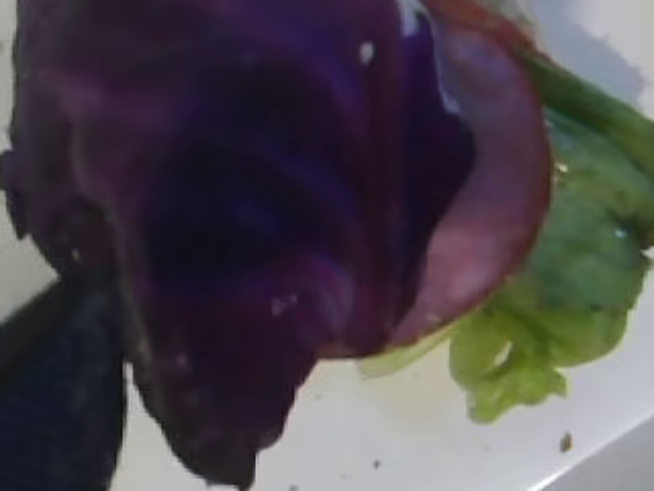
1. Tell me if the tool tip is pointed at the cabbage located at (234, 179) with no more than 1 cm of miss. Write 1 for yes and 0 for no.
0
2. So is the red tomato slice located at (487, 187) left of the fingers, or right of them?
right
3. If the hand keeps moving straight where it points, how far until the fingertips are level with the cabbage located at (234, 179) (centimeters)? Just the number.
2.6
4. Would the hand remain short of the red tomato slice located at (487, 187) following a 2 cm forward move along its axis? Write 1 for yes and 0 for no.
1
